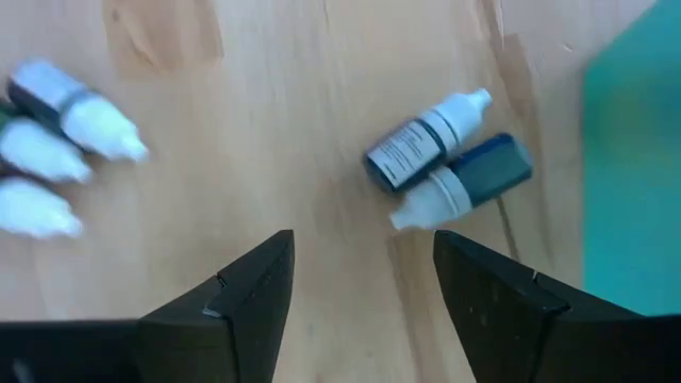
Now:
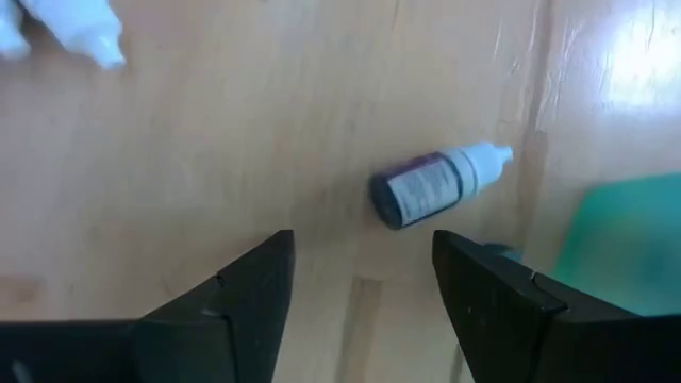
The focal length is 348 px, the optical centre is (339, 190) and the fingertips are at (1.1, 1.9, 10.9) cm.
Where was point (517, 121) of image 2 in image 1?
[480, 40]
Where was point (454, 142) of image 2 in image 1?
[428, 88]
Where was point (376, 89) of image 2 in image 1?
[336, 74]
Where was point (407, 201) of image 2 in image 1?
[391, 168]
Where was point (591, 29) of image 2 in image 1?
out of view
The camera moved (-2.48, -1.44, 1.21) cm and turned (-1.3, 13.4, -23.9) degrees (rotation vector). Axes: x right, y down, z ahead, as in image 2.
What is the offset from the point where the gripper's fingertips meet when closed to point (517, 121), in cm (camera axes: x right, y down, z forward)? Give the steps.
Same point in image 1: (480, 40)
Lens distortion: small
Corrected for the turn = (480, 40) rotated by (1.3, -13.4, 23.9) degrees = (440, 92)
Disparity in x = 440 - 517 = -77 px
Pixels from centre = 440 - 339 = 101 px
Depth = (focal length * move right - pixels from centre * move ahead) / disparity = (348 * (-2.48) - 101 * 1.21) / (-77) = (-863.04 - 122.21) / (-77) = -985.25 / (-77) = 12.8 cm
Right of the camera = (x - centre x) * depth / focal length = (517 - 339) * 12.8 / 348 = 6.5 cm
Down from the camera = (y - centre y) * depth / focal length = (121 - 190) * 12.8 / 348 = -2.5 cm
From the fingertips = (right, down, depth) - fingertips = (6.5, -2.5, 12.8) - (1.1, 1.9, 10.9) = (5.4, -4.4, 1.9) cm
Between the fingers? no
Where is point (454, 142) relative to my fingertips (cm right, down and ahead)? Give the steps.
Same point in image 1: (428, 88)
Lens distortion: small
Corrected for the turn = (428, 88) rotated by (1.3, -13.4, 23.9) degrees = (381, 111)
Disparity in x = 381 - 454 = -73 px
Pixels from centre = 381 - 339 = 42 px
Depth = (focal length * move right - pixels from centre * move ahead) / disparity = (348 * (-2.48) - 42 * 1.21) / (-73) = (-863.04 - 50.82) / (-73) = -913.86 / (-73) = 12.5 cm
Right of the camera = (x - centre x) * depth / focal length = (454 - 339) * 12.5 / 348 = 4.1 cm
Down from the camera = (y - centre y) * depth / focal length = (142 - 190) * 12.5 / 348 = -1.7 cm
From the fingertips = (right, down, depth) - fingertips = (4.1, -1.7, 12.5) - (1.1, 1.9, 10.9) = (3.0, -3.6, 1.6) cm
Between the fingers? no
